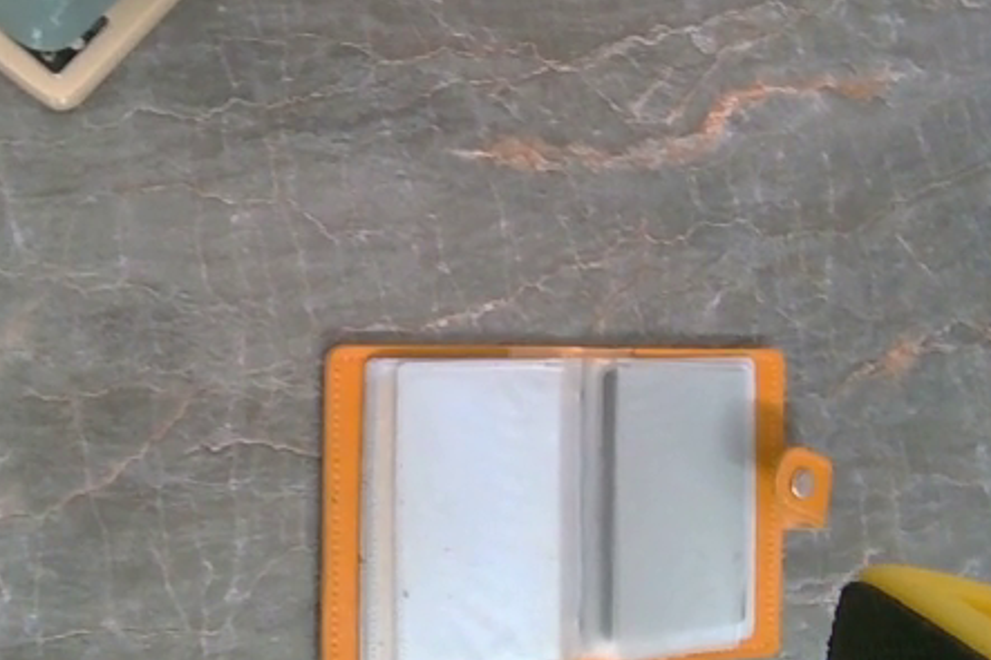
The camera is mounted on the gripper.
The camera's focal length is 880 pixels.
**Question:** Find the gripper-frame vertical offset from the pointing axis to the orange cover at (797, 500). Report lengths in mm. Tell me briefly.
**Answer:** Go 110 mm down.

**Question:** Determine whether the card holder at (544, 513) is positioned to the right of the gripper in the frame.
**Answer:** Yes.

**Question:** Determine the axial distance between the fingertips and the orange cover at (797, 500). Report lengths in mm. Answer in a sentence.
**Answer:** For the fingertips to be even with the orange cover, the arm must advance 151 mm.

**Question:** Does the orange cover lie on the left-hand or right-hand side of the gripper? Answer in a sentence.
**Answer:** Aligning the TCP with the orange cover requires a shift to the right.

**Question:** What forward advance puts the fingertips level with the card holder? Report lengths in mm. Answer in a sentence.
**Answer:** Along the gripper's pointing direction, the card holder lies ahead of the fingertips by 143 mm.

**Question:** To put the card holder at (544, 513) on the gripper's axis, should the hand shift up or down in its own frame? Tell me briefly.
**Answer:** It's down in the gripper's frame.

